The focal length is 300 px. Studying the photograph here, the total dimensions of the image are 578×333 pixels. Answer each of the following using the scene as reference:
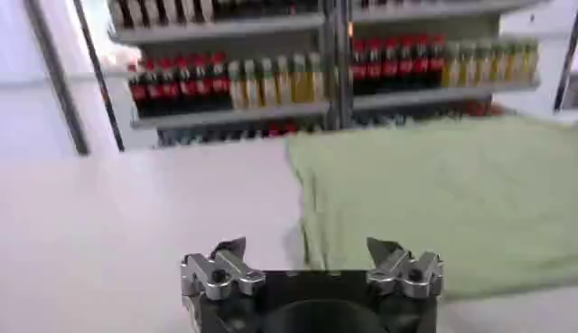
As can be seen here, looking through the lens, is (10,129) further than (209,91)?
Yes

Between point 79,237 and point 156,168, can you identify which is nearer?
point 79,237

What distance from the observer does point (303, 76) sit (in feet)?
3.871

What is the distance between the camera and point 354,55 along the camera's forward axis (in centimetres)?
117.5

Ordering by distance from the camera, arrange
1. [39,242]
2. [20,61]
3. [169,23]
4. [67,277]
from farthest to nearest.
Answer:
[20,61] > [169,23] > [39,242] > [67,277]

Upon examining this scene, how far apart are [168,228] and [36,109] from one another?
7.167 feet

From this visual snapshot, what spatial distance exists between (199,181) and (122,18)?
1.066m

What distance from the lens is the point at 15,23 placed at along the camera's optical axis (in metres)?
1.677

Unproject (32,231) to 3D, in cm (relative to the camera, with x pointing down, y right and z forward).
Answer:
(7.0, -29.6, 33.9)

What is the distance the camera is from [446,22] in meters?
1.275

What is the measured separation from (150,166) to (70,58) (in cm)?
181.8

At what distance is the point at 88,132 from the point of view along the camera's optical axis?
6.421 ft

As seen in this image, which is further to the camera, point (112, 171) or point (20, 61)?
point (20, 61)

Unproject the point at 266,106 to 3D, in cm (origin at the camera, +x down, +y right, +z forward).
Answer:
(-25.3, -9.1, 118.4)

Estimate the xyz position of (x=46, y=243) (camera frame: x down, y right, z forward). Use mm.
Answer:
(78, -258, 313)

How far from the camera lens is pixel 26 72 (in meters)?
1.784

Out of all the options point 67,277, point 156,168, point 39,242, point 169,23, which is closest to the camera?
point 67,277

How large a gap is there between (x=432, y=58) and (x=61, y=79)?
81.74 inches

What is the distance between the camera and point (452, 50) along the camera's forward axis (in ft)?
3.856

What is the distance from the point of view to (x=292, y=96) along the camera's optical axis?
120.9 centimetres

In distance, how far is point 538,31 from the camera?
1.688m

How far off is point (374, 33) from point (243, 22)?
0.538 metres

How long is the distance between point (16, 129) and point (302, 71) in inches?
77.39
